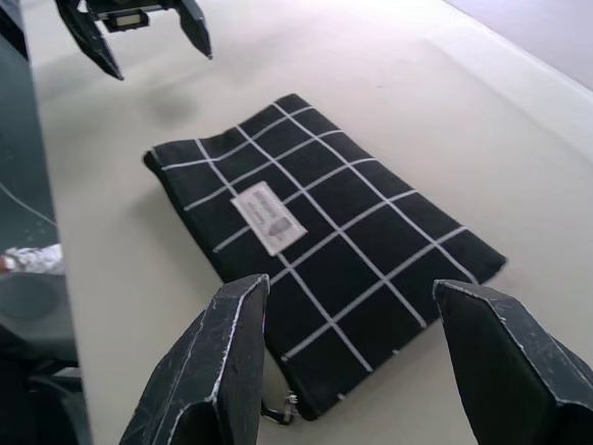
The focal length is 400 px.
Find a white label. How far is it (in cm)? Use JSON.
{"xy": [259, 206], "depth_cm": 25.6}
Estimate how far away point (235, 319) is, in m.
0.072
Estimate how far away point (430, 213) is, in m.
0.239
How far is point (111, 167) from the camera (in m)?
0.315
